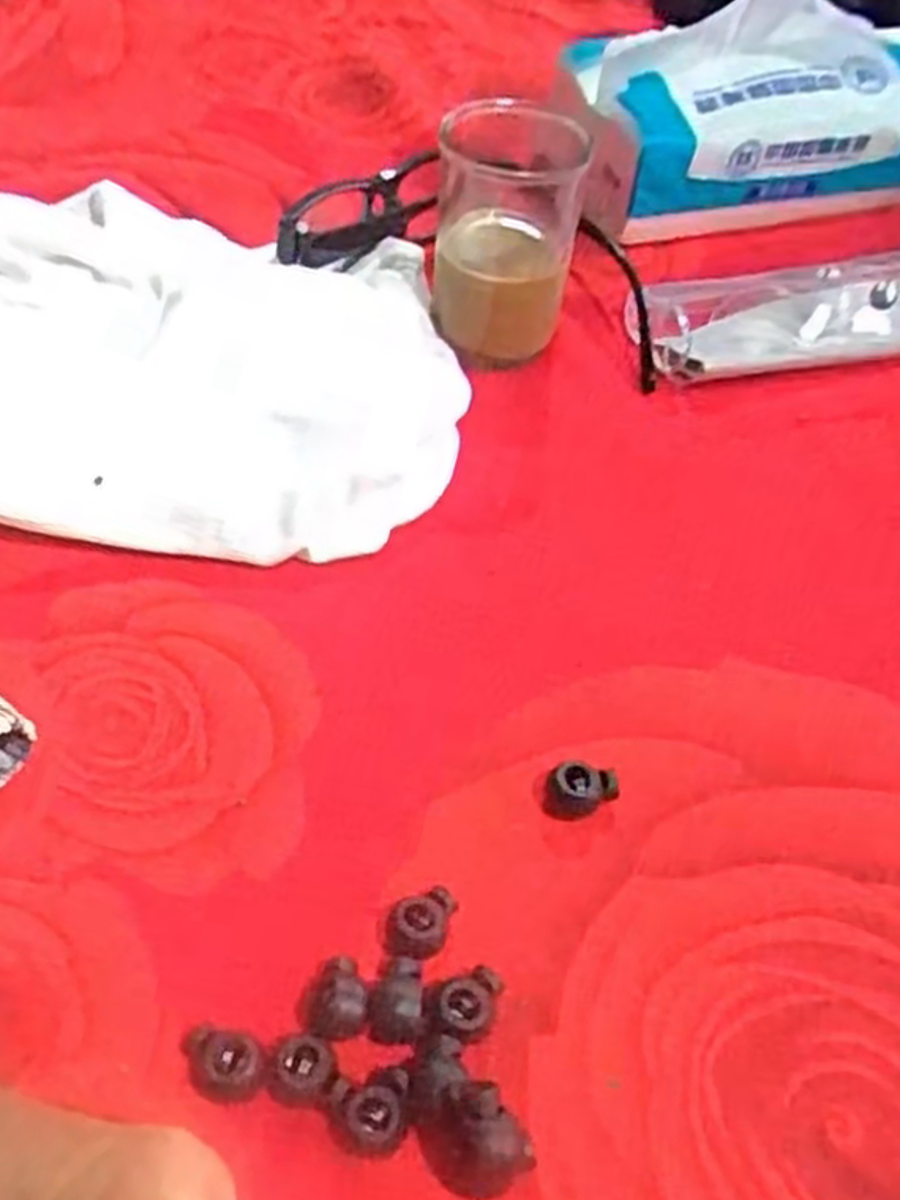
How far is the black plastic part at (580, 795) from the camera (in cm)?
29.0
